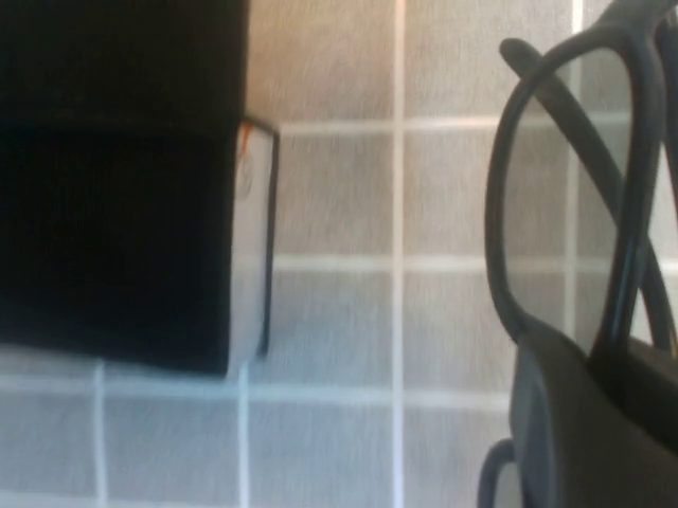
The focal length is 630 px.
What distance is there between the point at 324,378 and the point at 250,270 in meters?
0.043

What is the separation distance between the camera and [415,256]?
0.191 meters

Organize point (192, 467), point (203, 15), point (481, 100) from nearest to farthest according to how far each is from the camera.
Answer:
point (203, 15), point (481, 100), point (192, 467)

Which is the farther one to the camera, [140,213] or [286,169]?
[286,169]

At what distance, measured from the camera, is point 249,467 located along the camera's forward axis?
204 mm

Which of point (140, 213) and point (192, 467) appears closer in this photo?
point (140, 213)

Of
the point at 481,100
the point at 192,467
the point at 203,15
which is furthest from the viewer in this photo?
the point at 192,467

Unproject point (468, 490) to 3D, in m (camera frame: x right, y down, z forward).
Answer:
(0.041, 0.069, 0.192)

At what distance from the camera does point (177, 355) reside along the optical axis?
0.167 m

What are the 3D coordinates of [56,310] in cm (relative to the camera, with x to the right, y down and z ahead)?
(-7.3, 1.3, 17.2)

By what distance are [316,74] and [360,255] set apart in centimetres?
5.7

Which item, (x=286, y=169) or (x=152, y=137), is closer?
(x=152, y=137)

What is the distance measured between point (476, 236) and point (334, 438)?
0.076 metres

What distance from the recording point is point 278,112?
19.6 cm

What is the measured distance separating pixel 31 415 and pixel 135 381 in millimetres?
40

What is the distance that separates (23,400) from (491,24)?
0.191 meters

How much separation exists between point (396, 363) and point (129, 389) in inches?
3.46

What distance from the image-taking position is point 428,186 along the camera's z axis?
19.0cm

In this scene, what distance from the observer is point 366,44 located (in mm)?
190

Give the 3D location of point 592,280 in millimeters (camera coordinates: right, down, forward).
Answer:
(75, 6, 183)

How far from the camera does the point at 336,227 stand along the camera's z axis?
195mm

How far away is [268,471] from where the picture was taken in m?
0.203

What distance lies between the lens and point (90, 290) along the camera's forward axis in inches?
6.71
